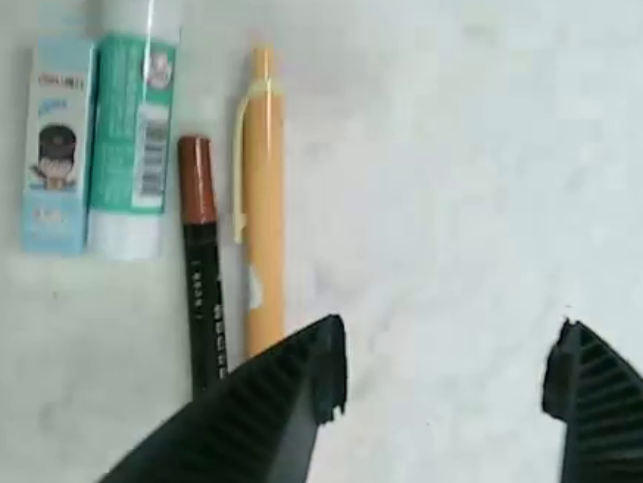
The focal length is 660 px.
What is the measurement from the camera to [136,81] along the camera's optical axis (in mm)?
184

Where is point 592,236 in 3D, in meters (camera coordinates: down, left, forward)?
(-0.002, -0.092, 0.219)

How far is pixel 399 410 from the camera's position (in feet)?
0.728

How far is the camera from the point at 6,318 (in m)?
0.209

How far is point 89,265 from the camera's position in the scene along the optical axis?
21.0cm

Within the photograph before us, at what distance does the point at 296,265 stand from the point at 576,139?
0.336 ft

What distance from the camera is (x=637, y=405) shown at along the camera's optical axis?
10.0 cm

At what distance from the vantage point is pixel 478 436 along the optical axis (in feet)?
0.735

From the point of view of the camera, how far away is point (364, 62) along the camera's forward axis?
0.210 m

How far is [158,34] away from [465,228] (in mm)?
110

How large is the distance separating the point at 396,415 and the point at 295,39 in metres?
0.127

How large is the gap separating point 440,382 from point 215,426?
0.431ft

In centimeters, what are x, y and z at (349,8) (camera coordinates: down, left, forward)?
(-7.3, -0.9, 20.8)

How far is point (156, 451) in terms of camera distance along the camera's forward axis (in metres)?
0.100

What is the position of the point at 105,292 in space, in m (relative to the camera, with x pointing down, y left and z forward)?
(0.016, 0.066, 0.211)

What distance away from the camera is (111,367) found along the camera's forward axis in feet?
0.697

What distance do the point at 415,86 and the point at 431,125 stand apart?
0.014 m

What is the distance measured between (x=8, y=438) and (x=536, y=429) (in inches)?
6.65
